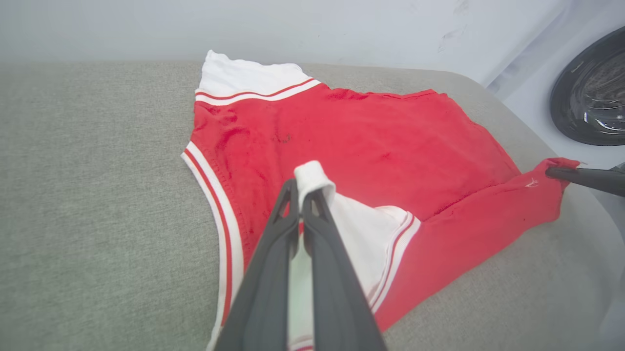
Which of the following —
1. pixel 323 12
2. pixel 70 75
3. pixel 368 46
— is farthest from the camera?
pixel 368 46

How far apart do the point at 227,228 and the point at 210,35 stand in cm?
44.1

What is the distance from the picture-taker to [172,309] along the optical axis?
14.7cm

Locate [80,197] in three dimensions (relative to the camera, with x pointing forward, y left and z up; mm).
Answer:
(169, 170, -22)

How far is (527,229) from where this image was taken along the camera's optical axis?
29.3cm

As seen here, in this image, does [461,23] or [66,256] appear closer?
[66,256]

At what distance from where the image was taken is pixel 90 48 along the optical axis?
0.403m

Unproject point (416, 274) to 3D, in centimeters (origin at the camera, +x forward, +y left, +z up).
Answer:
(20.2, -8.9, -9.1)

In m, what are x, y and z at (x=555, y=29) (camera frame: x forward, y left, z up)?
(0.849, -0.927, 0.530)

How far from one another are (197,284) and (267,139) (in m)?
0.138

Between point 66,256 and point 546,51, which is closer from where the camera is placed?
point 66,256

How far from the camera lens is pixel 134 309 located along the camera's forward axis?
0.464 feet

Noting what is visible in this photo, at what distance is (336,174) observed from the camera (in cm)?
24.6

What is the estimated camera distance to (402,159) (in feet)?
0.950

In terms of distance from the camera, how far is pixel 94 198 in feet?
0.563

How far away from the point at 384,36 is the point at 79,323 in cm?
74.3

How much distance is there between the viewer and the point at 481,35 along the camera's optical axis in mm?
771

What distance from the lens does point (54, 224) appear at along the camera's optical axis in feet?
0.506

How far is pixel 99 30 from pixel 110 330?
0.485 metres

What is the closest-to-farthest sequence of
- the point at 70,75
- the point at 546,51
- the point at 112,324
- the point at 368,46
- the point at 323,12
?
the point at 112,324
the point at 70,75
the point at 323,12
the point at 368,46
the point at 546,51

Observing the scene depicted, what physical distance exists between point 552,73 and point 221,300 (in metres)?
1.310

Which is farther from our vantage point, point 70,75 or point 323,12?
point 323,12

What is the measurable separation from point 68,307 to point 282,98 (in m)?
0.259
